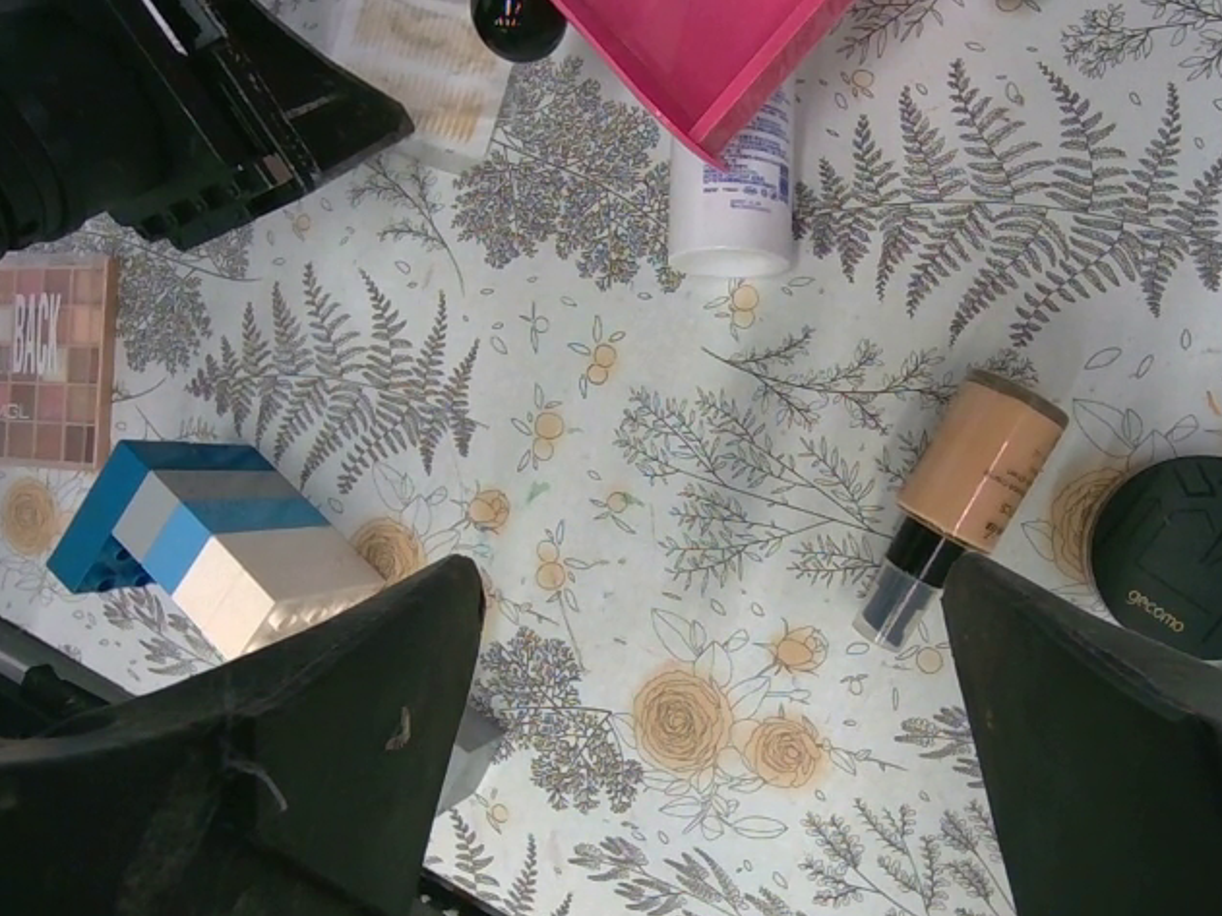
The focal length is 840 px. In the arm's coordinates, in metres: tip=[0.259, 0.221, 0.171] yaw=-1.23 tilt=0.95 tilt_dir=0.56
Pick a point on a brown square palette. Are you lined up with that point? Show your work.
Brown square palette: pixel (33, 306)
Where the gripper would land if lowered straight down: (847, 537)
Error right in the image ≈ -0.407 m
Error up in the image ≈ 0.114 m
Image right, in the arm's axes = (cos(yaw), sin(yaw)) = (cos(-1.23), sin(-1.23)) = (0.334, -0.942)
Image up, in the arm's axes = (-sin(yaw), cos(yaw)) = (0.942, 0.334)
Move = error right × image right + error up × image up = -0.407 × (0.334, -0.942) + 0.114 × (0.942, 0.334) = (-0.029, 0.421) m
Target = tip + move = (0.259, 0.221) + (-0.029, 0.421) = (0.230, 0.642) m
Length of the move = √((-0.029)² + 0.421²) = 0.422 m
Lined up (within 0.02 m)? 0.422 ≥ 0.02, so no
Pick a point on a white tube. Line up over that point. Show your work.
White tube: pixel (729, 204)
Where the gripper would land if lowered straight down: (847, 537)
Error right in the image ≈ -0.031 m
Error up in the image ≈ 0.112 m
Image right, in the arm's axes = (cos(yaw), sin(yaw)) = (cos(-1.23), sin(-1.23)) = (0.334, -0.942)
Image up, in the arm's axes = (-sin(yaw), cos(yaw)) = (0.942, 0.334)
Move = error right × image right + error up × image up = -0.031 × (0.334, -0.942) + 0.112 × (0.942, 0.334) = (0.095, 0.067) m
Target = tip + move = (0.259, 0.221) + (0.095, 0.067) = (0.354, 0.288) m
Length of the move = √(0.095² + 0.067²) = 0.116 m
Already lined up (within 0.02 m)? 0.116 ≥ 0.02, so no
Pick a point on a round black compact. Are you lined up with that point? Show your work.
Round black compact: pixel (1201, 533)
Where the gripper would land if lowered straight down: (847, 537)
Error right in the image ≈ 0.111 m
Error up in the image ≈ 0.003 m
Image right, in the arm's axes = (cos(yaw), sin(yaw)) = (cos(-1.23), sin(-1.23)) = (0.334, -0.942)
Image up, in the arm's axes = (-sin(yaw), cos(yaw)) = (0.942, 0.334)
Move = error right × image right + error up × image up = 0.111 × (0.334, -0.942) + 0.003 × (0.942, 0.334) = (0.040, -0.104) m
Target = tip + move = (0.259, 0.221) + (0.040, -0.104) = (0.299, 0.117) m
Length of the move = √(0.040² + (-0.104)²) = 0.111 m
Lined up (within 0.02 m)? 0.111 ≥ 0.02, so no
